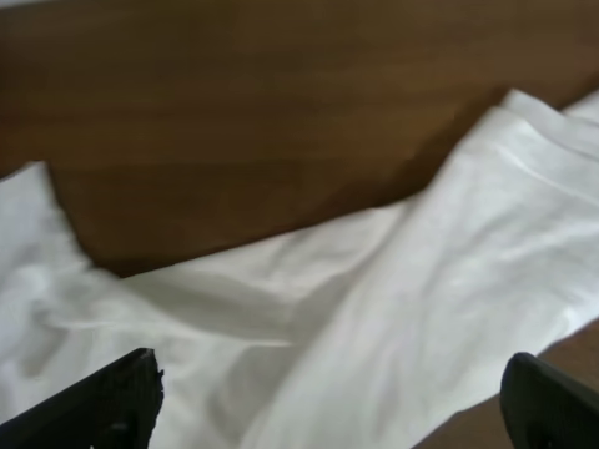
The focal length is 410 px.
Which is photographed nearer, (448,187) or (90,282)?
(448,187)

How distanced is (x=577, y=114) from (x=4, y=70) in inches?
17.67

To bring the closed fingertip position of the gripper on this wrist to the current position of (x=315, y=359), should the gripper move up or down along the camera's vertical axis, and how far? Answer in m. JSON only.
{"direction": "down", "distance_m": 0.044}

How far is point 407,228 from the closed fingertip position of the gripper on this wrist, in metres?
0.150

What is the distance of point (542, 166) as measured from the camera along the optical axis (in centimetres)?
20.6

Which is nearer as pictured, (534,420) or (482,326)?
(534,420)

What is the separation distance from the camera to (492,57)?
0.229 metres

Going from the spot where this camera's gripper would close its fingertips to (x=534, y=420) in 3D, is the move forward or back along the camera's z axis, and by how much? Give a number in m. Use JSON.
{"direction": "back", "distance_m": 0.017}

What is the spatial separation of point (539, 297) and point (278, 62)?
21.7 cm

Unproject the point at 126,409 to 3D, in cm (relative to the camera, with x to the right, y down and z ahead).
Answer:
(-3.4, 3.7, 8.2)

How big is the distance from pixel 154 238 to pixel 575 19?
0.981 ft

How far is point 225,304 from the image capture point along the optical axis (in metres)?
0.267

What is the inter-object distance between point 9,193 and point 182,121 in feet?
0.534

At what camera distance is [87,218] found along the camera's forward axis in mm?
319

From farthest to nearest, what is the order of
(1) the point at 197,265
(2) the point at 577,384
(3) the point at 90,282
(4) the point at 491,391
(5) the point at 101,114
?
(5) the point at 101,114, (3) the point at 90,282, (1) the point at 197,265, (4) the point at 491,391, (2) the point at 577,384

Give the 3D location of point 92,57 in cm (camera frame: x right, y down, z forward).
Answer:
(-16.7, -13.5, 34.0)

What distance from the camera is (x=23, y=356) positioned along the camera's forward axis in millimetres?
306

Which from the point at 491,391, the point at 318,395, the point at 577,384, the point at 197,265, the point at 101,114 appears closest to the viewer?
the point at 577,384

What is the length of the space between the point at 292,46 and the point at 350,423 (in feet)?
0.793

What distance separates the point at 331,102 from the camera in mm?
261

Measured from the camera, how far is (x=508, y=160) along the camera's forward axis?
21.2 cm

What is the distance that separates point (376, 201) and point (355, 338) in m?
0.082

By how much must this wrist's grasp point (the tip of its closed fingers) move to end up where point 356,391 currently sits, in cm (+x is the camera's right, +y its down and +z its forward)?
(2.6, 6.1, 13.5)

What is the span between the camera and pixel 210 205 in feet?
0.928

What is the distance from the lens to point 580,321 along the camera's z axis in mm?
189

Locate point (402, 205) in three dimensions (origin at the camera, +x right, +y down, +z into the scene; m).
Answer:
(0.061, -0.011, 0.234)

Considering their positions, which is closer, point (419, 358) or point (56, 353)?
point (419, 358)
